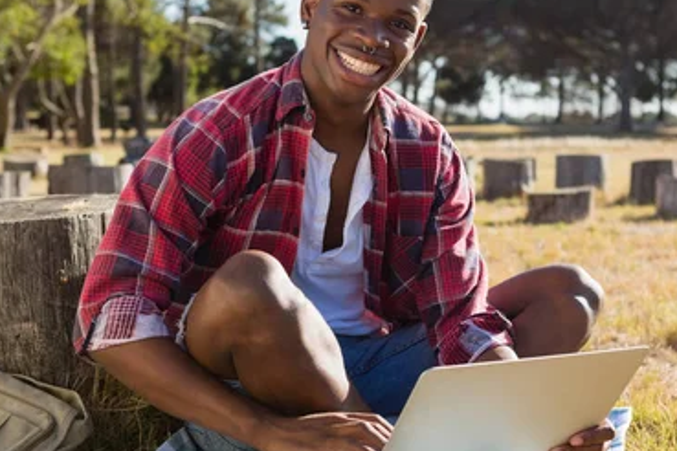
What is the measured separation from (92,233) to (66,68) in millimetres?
22324

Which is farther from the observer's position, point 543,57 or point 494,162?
point 543,57

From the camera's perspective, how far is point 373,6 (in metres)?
2.50

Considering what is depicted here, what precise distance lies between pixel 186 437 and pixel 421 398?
101cm

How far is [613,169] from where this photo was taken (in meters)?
16.8

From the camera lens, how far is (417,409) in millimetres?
2083

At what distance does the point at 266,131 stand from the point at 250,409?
28.0 inches

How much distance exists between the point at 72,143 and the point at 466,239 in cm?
2726

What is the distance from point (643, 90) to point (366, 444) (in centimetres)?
4944

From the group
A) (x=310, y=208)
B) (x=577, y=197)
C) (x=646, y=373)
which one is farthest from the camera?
(x=577, y=197)

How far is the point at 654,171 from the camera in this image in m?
10.9

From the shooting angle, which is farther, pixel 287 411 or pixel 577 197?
pixel 577 197

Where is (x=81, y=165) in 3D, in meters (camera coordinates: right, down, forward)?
(-2.32, -0.54, 9.37)

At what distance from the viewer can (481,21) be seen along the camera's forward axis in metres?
41.0

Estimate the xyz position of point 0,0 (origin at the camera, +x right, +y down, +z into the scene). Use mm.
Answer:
(-6726, -4479, 20771)

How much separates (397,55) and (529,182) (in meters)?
9.47

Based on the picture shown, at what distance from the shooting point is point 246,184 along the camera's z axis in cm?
261

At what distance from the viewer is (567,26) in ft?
127

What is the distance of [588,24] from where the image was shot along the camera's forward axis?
38.2 meters

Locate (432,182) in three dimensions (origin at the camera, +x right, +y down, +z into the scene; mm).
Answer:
(258, -119, 2841)

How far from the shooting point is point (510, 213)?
32.5ft

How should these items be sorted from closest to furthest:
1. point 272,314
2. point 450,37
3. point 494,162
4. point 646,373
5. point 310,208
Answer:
point 272,314
point 310,208
point 646,373
point 494,162
point 450,37

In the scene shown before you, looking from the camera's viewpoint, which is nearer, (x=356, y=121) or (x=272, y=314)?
(x=272, y=314)
